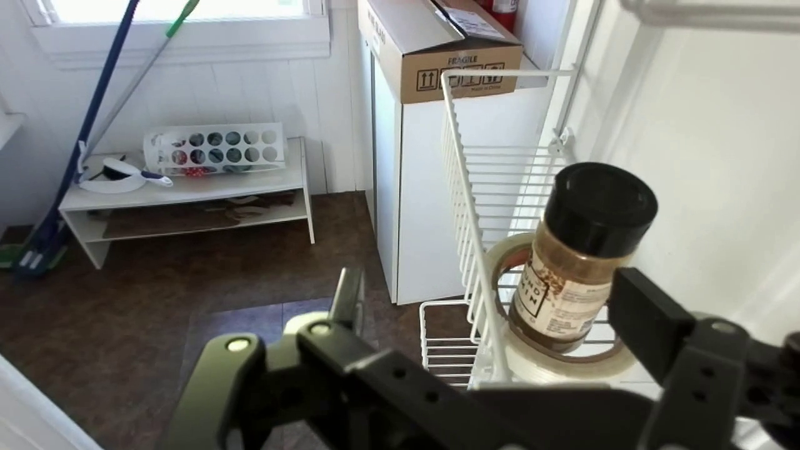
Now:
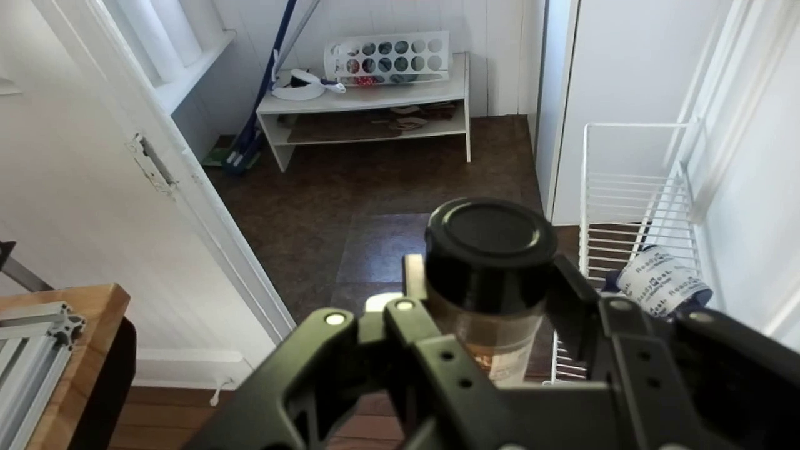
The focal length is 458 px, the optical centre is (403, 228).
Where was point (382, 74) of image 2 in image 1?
[214, 164]
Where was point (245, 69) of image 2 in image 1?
[42, 155]
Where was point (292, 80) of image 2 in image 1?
[105, 170]
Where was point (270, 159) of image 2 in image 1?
[81, 255]
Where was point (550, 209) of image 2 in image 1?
[395, 288]
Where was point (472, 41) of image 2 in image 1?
[305, 126]
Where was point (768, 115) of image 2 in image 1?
hidden
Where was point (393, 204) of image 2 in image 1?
[236, 297]
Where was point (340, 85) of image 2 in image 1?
[165, 179]
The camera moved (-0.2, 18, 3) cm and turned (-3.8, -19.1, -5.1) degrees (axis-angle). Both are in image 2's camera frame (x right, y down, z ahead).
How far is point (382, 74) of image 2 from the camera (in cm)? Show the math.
Same point in image 1: (214, 164)
Lens distortion: small
Corrected for the turn = (214, 164) rotated by (3.8, 19.1, 5.1) degrees = (382, 129)
Shift in y = 129 - 74 = 55 px
Pixels from centre = 129 - 228 = -99 px
Depth = (focal length * move down - pixels from centre * move ahead) / shift = (458 * 18 - (-99) * 3) / 55 = (8244 - (-297)) / 55 = 8541 / 55 = 155.3 cm
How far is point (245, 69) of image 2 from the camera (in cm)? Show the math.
Same point in image 1: (42, 155)
Lens distortion: small
Corrected for the turn = (42, 155) rotated by (3.8, 19.1, 5.1) degrees = (248, 117)
Shift in y = 117 - 69 = 48 px
Pixels from centre = 117 - 228 = -111 px
Depth = (focal length * move down - pixels from centre * move ahead) / shift = (458 * 18 - (-111) * 3) / 48 = (8244 - (-333)) / 48 = 8577 / 48 = 178.7 cm
